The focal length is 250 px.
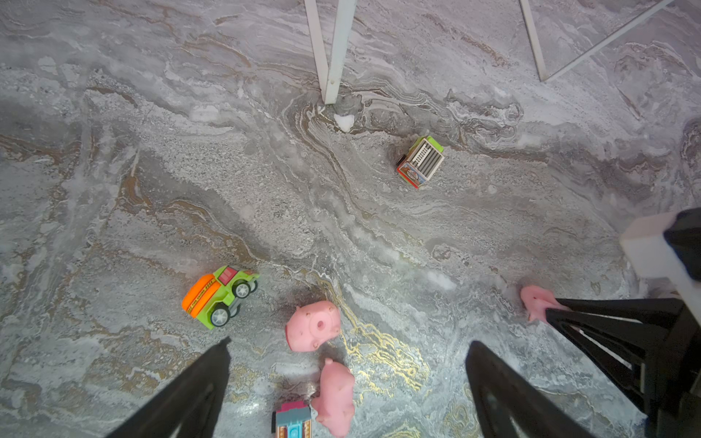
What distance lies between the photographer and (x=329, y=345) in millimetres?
220

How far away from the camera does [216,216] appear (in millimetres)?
214

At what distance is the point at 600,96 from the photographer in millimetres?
331

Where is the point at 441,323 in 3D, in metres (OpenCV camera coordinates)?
(0.093, 0.101, 0.243)

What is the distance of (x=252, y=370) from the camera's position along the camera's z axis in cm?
20.5

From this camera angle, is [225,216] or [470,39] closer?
[225,216]

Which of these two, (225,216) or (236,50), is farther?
(236,50)

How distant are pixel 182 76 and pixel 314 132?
0.419ft

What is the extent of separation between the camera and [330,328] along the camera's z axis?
0.198 meters

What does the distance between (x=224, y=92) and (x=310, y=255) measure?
0.538 feet

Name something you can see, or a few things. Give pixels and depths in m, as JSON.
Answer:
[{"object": "orange-green truck", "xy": [218, 296], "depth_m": 0.184}]

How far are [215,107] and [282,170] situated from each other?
81mm

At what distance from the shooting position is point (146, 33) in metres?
0.223

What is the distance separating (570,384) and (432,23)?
0.408m

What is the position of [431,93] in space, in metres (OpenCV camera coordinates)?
(0.094, -0.128, 0.277)

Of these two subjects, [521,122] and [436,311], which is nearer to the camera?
[436,311]

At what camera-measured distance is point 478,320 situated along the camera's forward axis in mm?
252

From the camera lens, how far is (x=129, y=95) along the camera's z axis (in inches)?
8.38
